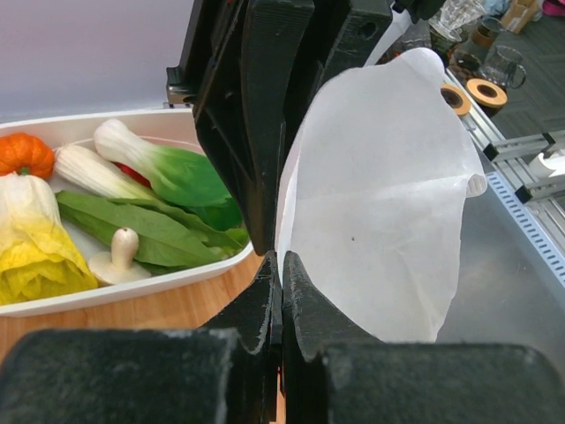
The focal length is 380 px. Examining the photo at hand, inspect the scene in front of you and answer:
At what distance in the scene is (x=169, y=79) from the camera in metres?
0.196

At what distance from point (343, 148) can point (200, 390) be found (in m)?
0.141

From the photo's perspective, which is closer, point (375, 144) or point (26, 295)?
point (375, 144)

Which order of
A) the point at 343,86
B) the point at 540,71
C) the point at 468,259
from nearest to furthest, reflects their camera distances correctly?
the point at 343,86, the point at 468,259, the point at 540,71

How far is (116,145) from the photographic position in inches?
21.00

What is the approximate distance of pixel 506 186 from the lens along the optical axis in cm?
74.0

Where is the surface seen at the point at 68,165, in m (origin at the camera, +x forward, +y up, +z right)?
(0.535, 0.065, -0.300)

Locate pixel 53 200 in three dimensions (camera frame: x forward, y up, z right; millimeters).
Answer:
(496, 15, -298)

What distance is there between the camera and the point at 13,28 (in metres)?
0.571

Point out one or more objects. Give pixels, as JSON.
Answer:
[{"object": "filter", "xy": [381, 194]}]

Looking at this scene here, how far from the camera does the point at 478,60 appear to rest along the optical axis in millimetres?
1161

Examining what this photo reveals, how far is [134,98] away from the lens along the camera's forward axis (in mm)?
742

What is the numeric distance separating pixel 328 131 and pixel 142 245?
38.0 cm

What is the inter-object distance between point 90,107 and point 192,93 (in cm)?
63.1

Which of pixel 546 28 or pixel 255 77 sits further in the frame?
pixel 546 28

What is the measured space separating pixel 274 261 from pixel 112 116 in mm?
511

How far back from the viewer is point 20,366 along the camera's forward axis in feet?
0.108

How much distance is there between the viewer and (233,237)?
499mm
